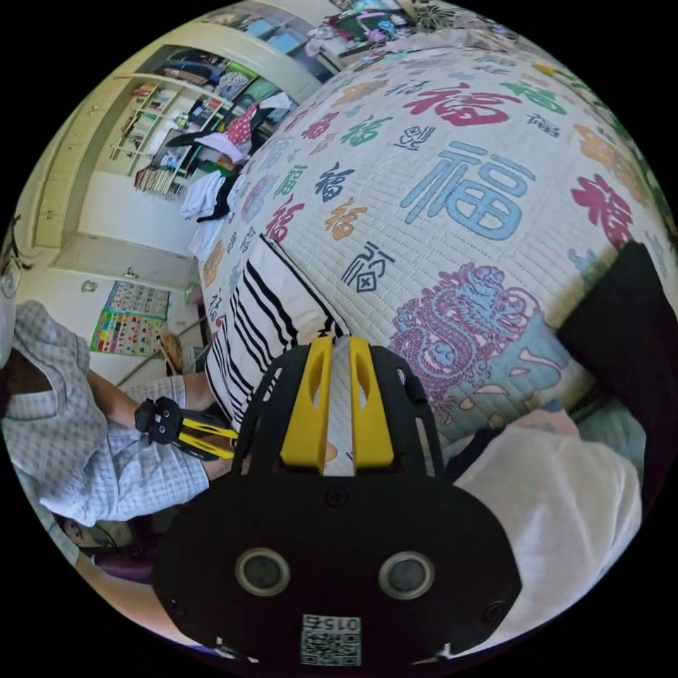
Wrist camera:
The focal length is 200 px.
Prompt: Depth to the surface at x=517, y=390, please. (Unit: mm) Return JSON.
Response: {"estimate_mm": 132}

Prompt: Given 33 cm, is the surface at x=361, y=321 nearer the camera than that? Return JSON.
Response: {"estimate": true}

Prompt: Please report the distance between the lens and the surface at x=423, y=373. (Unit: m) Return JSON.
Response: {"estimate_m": 0.182}

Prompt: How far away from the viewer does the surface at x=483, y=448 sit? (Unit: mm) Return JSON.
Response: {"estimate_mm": 102}

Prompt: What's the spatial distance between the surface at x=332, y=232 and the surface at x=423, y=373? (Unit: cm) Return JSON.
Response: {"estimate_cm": 22.4}

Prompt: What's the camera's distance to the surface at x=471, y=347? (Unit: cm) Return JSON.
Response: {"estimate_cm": 15.7}

